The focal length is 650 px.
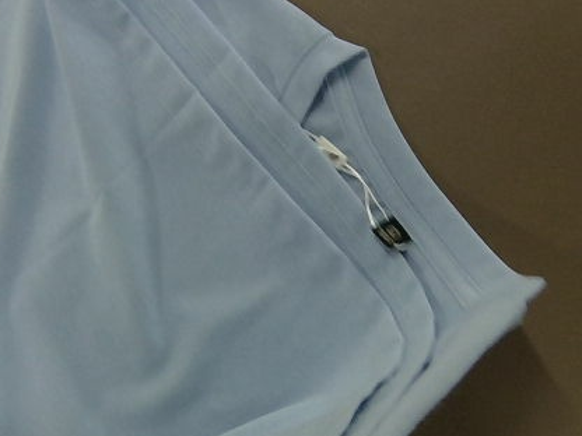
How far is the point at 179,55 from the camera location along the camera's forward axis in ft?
1.152

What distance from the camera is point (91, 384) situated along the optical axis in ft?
1.166

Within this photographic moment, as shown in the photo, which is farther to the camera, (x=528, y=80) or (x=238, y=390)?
(x=238, y=390)

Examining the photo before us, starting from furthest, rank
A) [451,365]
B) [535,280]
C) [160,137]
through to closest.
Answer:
[160,137]
[535,280]
[451,365]

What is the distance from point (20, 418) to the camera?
36.6cm

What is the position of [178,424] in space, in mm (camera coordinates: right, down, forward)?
(-60, 110, 342)

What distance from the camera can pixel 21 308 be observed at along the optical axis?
369 millimetres

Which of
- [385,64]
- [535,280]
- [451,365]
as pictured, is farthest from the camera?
[385,64]

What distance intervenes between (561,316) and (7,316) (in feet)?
0.977

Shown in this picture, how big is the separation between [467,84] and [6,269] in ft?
0.903

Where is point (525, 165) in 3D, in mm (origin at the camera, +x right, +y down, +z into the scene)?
(110, -25, 308)

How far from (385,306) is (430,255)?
3.3 centimetres

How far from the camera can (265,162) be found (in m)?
0.337

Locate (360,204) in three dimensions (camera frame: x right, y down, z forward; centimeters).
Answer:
(3.4, -0.7, 32.4)

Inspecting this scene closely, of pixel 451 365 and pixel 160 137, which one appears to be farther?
pixel 160 137

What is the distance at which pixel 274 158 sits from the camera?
336 mm

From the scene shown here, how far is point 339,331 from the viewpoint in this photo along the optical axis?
1.059 feet

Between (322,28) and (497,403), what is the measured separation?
0.663 ft

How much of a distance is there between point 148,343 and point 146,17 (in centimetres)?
17.8

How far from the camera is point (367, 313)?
0.320 meters

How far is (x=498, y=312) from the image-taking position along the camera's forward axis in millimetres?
295

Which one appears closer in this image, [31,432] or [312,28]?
[312,28]

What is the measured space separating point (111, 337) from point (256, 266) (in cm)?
9.3
